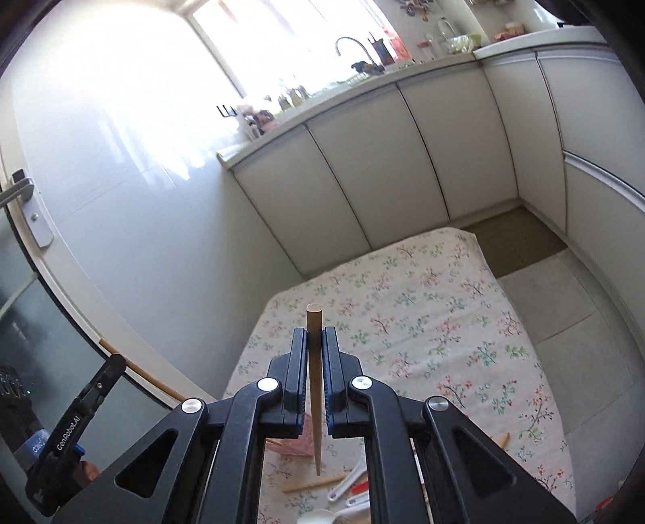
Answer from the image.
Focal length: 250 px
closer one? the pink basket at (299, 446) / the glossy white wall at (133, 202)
pink basket
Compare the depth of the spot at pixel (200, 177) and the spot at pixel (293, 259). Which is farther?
spot at pixel (293, 259)
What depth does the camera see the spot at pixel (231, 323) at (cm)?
79.3
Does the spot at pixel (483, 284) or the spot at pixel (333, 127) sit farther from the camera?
spot at pixel (333, 127)
